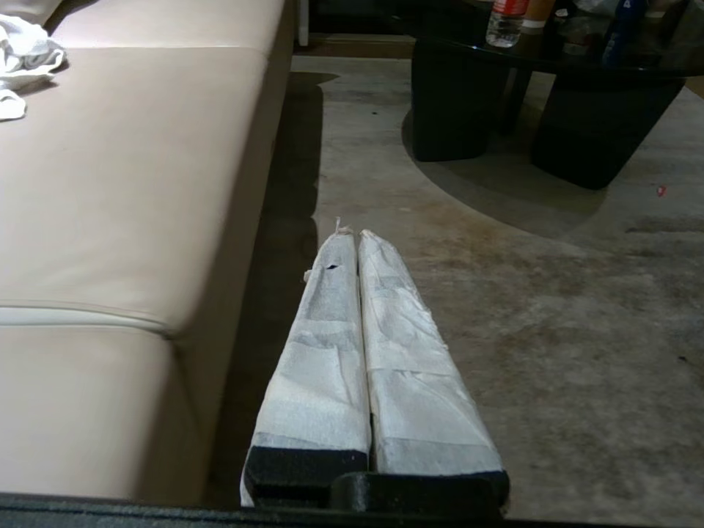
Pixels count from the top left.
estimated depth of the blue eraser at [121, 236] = blue eraser not visible
the sofa at [60, 183] vs point [285, 107] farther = point [285, 107]
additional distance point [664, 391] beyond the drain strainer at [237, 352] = not in frame
depth offset point [67, 37] relative to point [201, 231] = 45.4 centimetres
